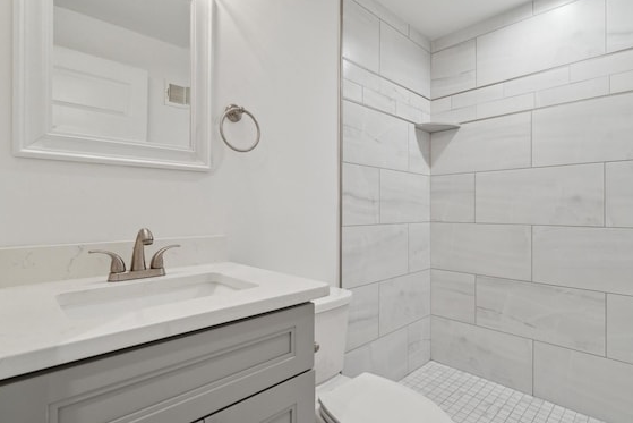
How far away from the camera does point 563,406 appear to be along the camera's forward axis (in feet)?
6.15

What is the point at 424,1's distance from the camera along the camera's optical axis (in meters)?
2.04

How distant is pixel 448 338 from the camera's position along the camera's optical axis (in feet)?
7.74

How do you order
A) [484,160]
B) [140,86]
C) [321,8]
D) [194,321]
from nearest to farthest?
[194,321]
[140,86]
[321,8]
[484,160]

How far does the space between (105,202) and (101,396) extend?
0.68 meters

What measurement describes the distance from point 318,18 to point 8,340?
5.66ft

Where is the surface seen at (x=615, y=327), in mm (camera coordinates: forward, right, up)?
(1730, 1517, -586)

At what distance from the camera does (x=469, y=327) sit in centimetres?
226

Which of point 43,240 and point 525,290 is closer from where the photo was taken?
point 43,240

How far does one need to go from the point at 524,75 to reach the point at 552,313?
54.8 inches

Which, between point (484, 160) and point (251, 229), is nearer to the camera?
point (251, 229)

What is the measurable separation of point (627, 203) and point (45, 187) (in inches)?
95.2

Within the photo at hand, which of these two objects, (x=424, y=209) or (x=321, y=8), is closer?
(x=321, y=8)

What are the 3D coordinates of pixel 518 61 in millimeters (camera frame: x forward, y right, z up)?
(2070, 1218, 902)

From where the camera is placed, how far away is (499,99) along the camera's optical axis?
7.03 feet

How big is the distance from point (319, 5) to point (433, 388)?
7.35 ft

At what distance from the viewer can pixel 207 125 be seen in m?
1.28

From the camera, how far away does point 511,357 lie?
207cm

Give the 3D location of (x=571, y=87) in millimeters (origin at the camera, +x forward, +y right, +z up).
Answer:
(1871, 1395, 675)

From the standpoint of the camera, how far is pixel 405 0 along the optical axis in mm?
2036

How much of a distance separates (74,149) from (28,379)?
734 mm

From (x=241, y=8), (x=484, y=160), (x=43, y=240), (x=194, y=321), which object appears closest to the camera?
(x=194, y=321)

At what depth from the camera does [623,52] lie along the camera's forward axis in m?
1.71
